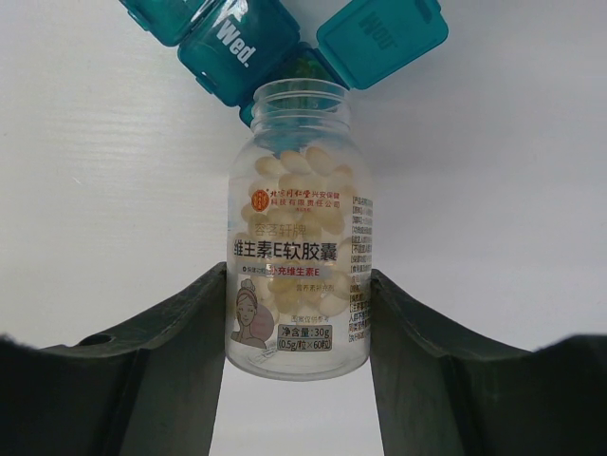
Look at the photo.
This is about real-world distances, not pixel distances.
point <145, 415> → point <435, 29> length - 13.0 cm
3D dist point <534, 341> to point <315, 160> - 25.4 cm
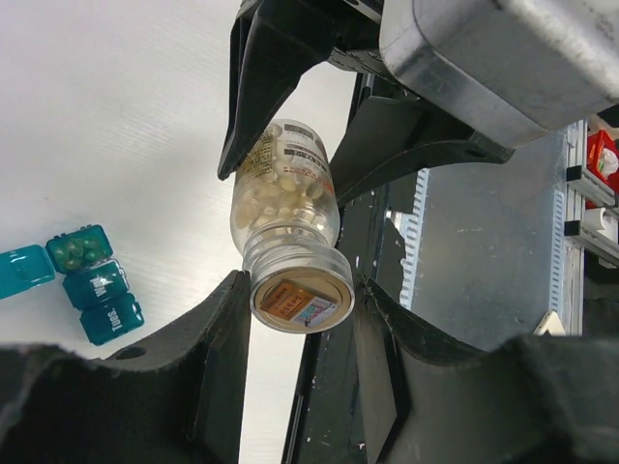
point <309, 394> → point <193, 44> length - 36.7 cm
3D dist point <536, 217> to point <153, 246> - 63.8 cm
